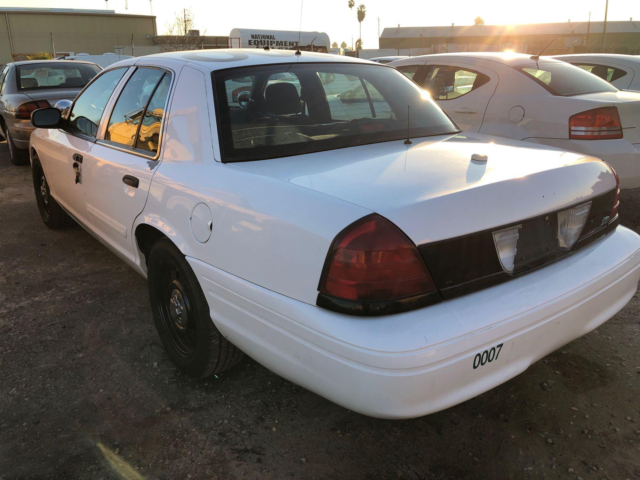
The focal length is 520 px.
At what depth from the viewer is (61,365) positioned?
2871mm

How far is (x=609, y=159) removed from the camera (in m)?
4.55

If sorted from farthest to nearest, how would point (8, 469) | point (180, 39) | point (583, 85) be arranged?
point (180, 39)
point (583, 85)
point (8, 469)

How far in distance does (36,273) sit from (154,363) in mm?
1894

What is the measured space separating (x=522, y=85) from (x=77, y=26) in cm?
6001

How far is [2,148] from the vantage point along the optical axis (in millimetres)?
10453

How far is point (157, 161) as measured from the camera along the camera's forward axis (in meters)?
2.58

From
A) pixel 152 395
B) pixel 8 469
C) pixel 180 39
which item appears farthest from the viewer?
pixel 180 39

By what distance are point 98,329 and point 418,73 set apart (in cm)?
446

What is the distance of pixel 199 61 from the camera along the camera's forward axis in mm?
2680

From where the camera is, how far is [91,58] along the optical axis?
17625mm

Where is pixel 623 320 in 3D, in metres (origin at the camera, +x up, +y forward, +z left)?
(-0.51, 3.26, -1.92)

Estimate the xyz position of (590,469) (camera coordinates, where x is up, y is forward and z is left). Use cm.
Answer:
(-92, 208, -109)

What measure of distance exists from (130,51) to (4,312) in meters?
48.6

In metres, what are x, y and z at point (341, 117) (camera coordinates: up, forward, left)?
(0.65, 2.75, -0.12)

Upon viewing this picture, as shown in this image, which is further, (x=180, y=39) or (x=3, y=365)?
(x=180, y=39)

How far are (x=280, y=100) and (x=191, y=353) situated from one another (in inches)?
54.3

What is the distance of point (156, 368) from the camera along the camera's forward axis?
2.84 metres

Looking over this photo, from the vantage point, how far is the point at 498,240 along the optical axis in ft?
6.08

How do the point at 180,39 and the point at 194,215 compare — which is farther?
the point at 180,39

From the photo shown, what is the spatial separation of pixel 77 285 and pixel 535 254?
3.29 metres

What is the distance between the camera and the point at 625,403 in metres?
2.47

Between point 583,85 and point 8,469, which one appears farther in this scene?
point 583,85
